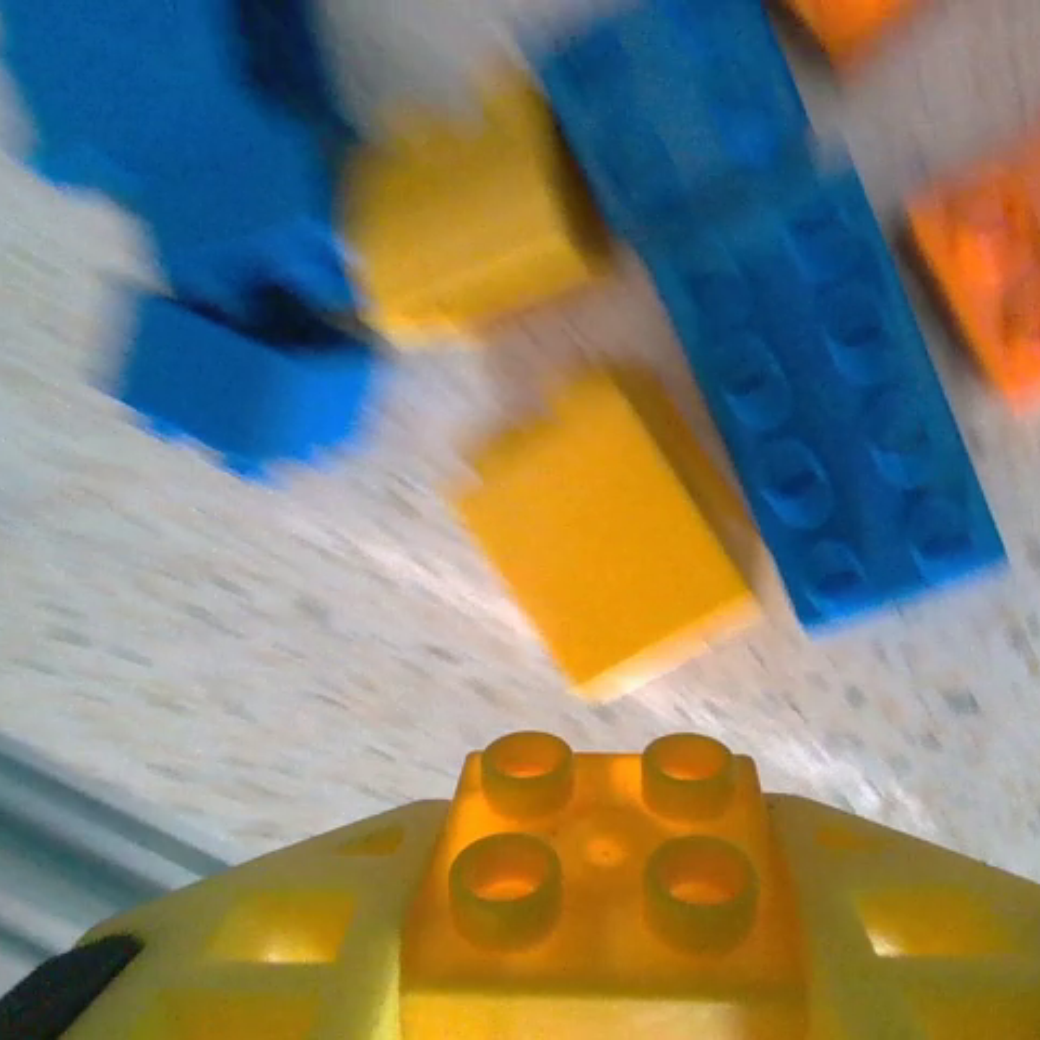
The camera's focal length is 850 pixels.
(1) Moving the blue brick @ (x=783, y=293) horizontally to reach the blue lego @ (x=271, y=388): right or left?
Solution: left
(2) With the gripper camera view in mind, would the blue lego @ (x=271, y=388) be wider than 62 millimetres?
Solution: no
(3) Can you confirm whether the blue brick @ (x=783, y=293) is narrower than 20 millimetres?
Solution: no
